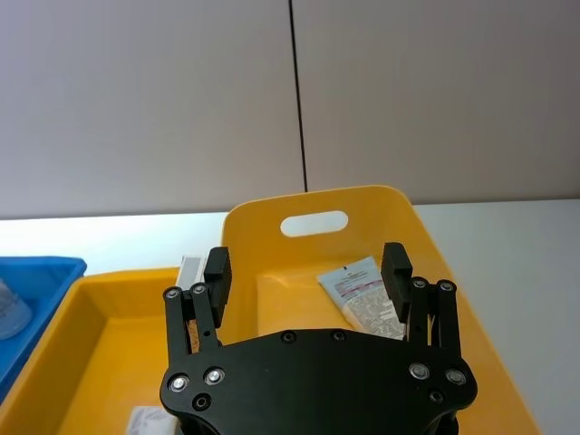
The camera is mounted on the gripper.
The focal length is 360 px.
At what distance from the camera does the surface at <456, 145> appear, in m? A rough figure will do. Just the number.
0.46

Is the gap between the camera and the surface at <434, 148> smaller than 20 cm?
nope

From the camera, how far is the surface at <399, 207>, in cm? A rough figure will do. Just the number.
39

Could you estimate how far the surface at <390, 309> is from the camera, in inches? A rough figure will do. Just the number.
15

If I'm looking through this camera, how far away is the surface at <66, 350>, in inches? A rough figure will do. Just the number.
14

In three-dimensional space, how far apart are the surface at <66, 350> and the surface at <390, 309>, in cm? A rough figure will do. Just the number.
33

